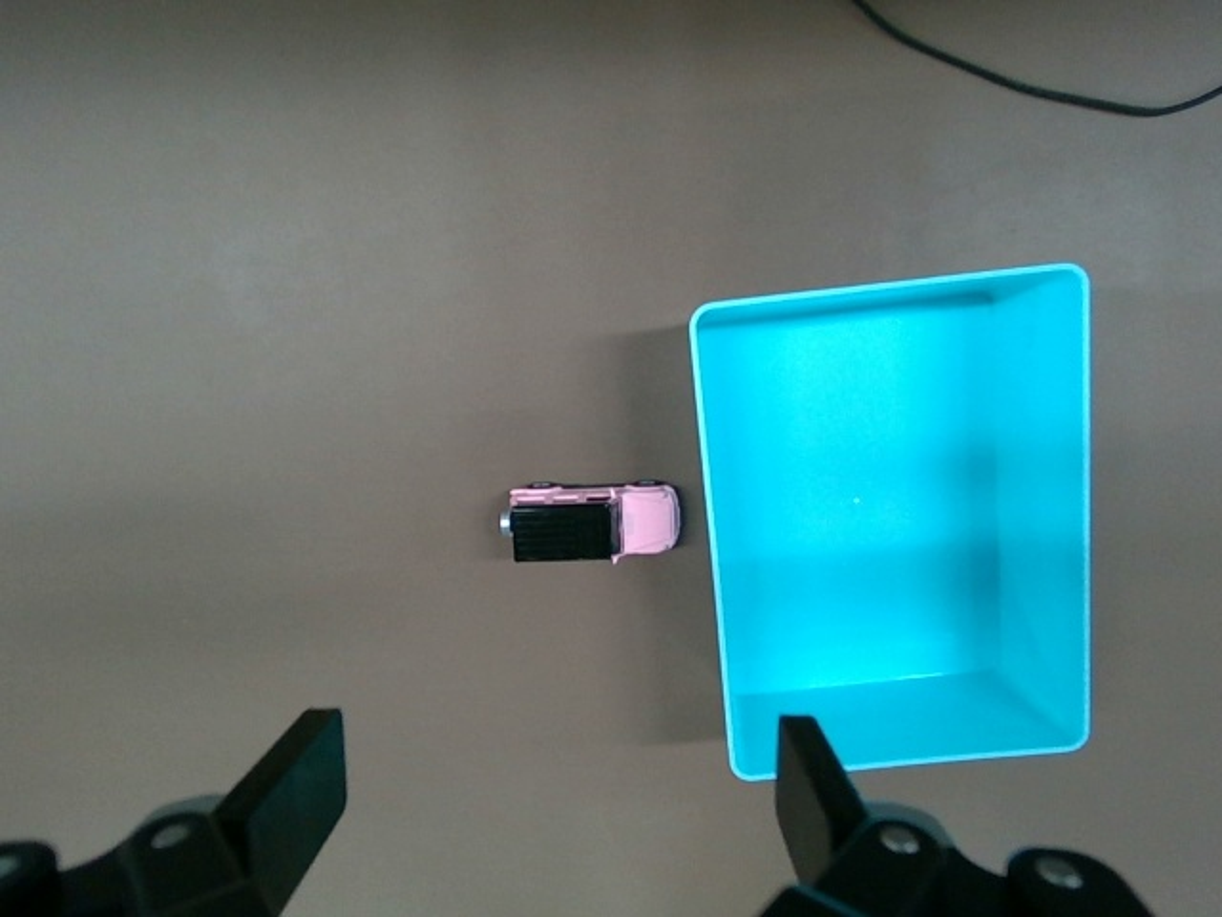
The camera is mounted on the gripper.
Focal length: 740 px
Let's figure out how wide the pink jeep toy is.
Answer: About 5.3 cm across.
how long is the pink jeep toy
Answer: About 13.2 cm, I think.
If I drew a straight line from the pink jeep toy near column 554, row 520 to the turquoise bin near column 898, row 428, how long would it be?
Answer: Estimated: 26.7 cm.
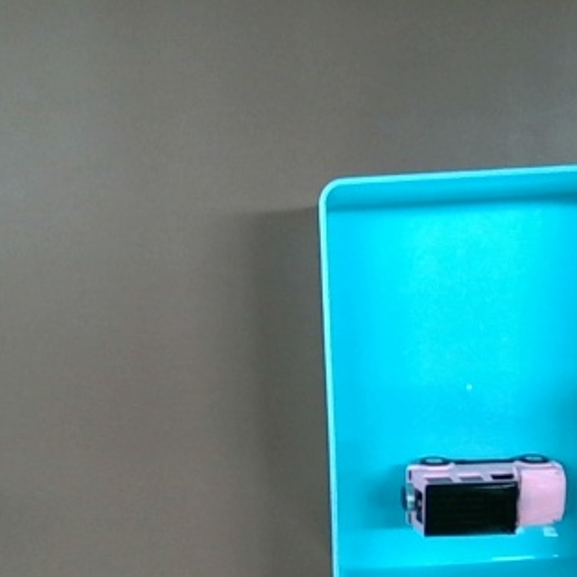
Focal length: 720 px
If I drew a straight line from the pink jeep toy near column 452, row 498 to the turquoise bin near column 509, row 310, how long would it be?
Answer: Estimated: 15.5 cm.
